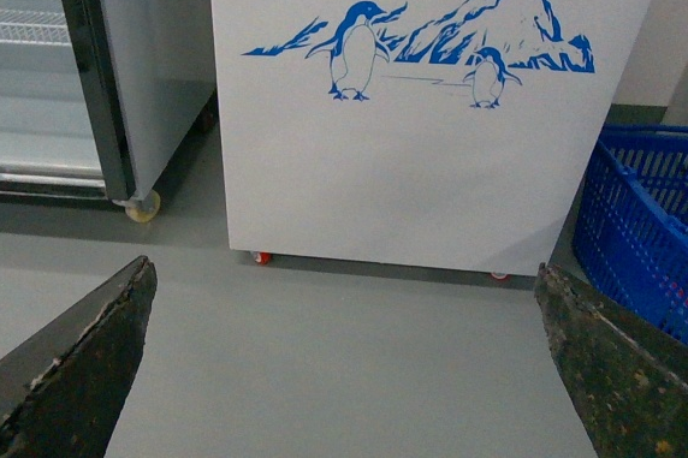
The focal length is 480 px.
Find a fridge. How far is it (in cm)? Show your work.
Position in the image: (425, 40)
Opposite edges: (218, 78), (618, 78)
Size in the image = 618 - 218 = 400 px
Actual size ≈ 49.4 cm
Depth = focal length · actual size / size in the image = 480 · 49.4 / 400 = 59.3 cm
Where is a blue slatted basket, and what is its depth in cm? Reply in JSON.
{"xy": [630, 238], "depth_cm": 69.6}
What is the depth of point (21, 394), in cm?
6.3
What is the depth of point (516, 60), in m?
0.57
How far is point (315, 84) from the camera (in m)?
0.63
